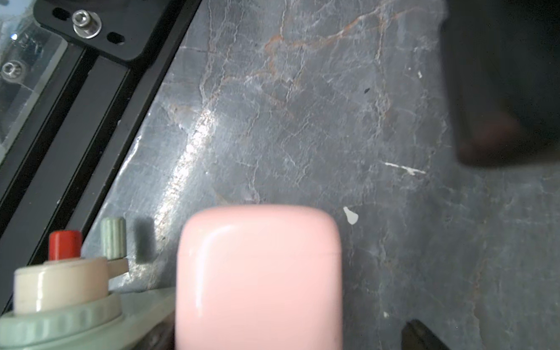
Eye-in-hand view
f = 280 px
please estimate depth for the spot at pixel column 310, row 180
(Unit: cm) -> Approximately 16.9 cm.
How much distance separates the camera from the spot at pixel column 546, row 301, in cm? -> Approximately 16.3 cm.
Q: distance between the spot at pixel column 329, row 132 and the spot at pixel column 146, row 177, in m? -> Approximately 0.112 m.
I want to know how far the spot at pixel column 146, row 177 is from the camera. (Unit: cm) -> Approximately 16.7 cm.
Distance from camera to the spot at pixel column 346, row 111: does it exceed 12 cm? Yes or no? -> Yes.
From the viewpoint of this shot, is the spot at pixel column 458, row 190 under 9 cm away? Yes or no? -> No.
